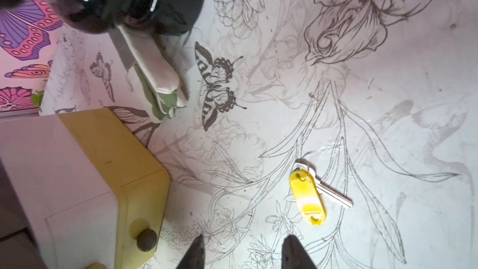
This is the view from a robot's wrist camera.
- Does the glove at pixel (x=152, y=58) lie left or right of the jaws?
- left
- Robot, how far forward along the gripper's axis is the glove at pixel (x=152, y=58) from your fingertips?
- 153 millimetres
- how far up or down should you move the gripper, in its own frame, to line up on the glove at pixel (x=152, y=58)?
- 55 millimetres up
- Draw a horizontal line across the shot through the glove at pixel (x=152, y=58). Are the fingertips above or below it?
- below
